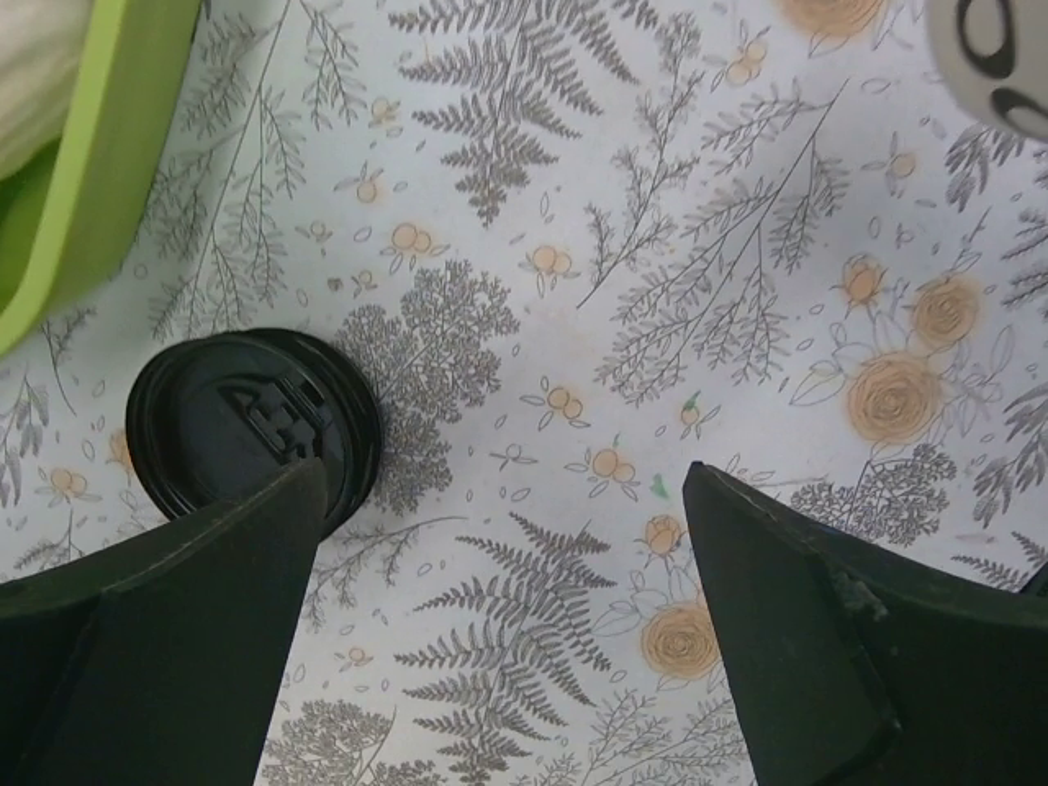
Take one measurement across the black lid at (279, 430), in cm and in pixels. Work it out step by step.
Real size ≈ 9.9 cm
Opposite edges: (125, 411), (381, 444)
Size in the image = √((381 - 125)² + (444 - 411)²) = 258 px
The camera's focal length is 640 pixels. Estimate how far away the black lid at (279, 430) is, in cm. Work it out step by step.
Distance from the camera = focal length · real size / size in the image = 640 · 9.9 / 258 = 24.6 cm
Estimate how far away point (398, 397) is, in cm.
28.9
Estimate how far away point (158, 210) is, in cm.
27.5
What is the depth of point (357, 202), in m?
0.271
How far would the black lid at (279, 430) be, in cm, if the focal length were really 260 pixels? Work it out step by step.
Distance from the camera = focal length · real size / size in the image = 260 · 9.9 / 258 = 10.0 cm
